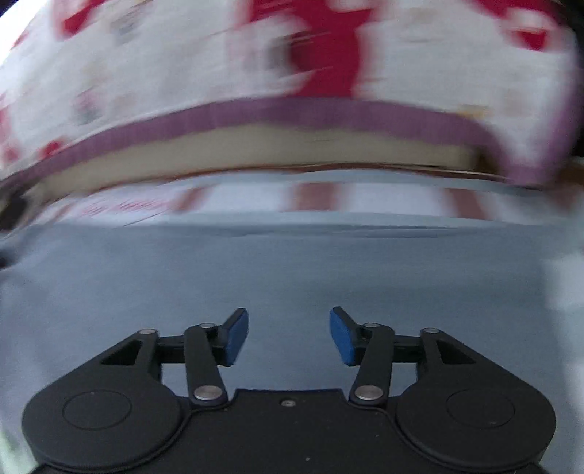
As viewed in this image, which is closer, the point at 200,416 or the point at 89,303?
the point at 200,416

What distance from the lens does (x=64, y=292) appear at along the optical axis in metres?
0.293

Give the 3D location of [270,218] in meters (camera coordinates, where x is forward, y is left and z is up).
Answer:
(0.327, 0.018, 0.042)

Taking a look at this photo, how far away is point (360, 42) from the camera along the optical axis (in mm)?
244

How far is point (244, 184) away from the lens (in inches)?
15.39

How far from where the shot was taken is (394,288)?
23.2 centimetres

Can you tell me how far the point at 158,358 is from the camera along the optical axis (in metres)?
0.081

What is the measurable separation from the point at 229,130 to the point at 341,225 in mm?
223

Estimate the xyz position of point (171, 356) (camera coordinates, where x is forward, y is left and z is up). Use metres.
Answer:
(0.088, 0.041, -0.037)

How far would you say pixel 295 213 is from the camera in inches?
12.86

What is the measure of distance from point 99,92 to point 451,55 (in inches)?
21.43

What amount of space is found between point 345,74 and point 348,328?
0.310m

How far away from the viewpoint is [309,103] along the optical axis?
12.43 inches

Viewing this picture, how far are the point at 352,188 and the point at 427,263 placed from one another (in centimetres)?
15.0

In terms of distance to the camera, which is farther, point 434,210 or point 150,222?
point 150,222

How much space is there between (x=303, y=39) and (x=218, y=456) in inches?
14.31

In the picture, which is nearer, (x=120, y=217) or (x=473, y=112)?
(x=473, y=112)

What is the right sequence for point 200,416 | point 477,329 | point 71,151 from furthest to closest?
point 71,151, point 477,329, point 200,416

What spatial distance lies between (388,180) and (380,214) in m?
0.075

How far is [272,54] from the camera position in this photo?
0.890ft

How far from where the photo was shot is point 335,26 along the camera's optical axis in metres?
0.232

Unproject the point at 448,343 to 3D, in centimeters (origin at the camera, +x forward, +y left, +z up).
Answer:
(7.8, -5.6, -3.1)

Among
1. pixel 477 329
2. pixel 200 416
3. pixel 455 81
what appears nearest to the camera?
pixel 200 416
